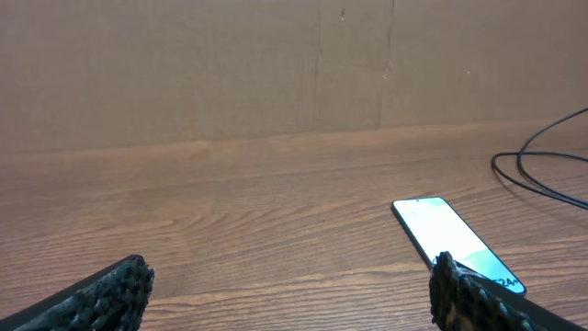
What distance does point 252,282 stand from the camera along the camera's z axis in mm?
301

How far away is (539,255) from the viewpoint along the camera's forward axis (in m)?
0.332

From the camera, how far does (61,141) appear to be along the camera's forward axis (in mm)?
563

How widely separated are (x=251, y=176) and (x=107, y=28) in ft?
1.139

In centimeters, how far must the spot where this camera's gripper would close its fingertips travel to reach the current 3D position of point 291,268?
23.5

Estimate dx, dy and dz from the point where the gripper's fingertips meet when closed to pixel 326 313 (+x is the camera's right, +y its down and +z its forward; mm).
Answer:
(30, 101, 175)

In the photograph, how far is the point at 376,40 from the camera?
0.584 metres

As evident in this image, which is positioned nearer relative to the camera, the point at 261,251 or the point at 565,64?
the point at 261,251

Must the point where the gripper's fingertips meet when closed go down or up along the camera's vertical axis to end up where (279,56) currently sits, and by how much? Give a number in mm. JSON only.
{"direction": "up", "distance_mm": 241}

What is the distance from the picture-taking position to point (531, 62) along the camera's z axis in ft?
2.174

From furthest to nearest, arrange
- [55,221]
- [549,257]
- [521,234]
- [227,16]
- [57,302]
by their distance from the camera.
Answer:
[227,16]
[55,221]
[521,234]
[549,257]
[57,302]

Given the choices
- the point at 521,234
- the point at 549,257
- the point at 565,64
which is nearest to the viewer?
the point at 549,257

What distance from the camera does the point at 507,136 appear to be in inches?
24.60

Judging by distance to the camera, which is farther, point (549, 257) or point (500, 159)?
point (500, 159)

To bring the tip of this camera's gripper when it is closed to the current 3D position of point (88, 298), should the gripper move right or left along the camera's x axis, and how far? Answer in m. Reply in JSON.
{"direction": "left", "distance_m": 0.047}

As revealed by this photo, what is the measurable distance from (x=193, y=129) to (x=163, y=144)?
0.066 metres

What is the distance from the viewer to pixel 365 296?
11.30 inches

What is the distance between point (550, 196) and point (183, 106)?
627 mm

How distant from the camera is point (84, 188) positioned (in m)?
0.453

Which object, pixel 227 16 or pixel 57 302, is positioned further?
pixel 227 16

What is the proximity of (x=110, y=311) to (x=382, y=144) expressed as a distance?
1.844 feet

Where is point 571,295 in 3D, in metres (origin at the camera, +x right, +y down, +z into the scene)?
(0.268, 0.125, 0.287)

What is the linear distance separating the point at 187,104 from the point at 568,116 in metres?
0.910

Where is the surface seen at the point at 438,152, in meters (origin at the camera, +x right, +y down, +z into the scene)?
(0.270, -0.026, 0.560)

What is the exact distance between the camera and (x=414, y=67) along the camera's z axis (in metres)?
0.622

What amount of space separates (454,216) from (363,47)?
0.368 metres

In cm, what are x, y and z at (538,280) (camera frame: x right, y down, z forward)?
(24.9, 11.7, 30.2)
